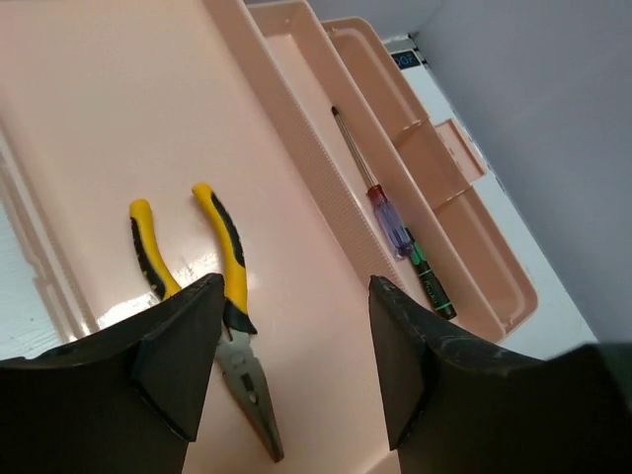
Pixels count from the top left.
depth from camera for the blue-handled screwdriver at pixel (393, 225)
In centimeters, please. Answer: 37.3 cm
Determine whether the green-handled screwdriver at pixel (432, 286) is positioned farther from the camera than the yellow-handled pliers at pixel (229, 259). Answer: yes
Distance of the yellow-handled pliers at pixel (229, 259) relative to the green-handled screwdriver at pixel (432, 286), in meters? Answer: 0.216 m
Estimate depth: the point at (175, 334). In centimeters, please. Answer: 9.8 cm
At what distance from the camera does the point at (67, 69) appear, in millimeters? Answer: 241 mm
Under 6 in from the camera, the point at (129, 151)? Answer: no
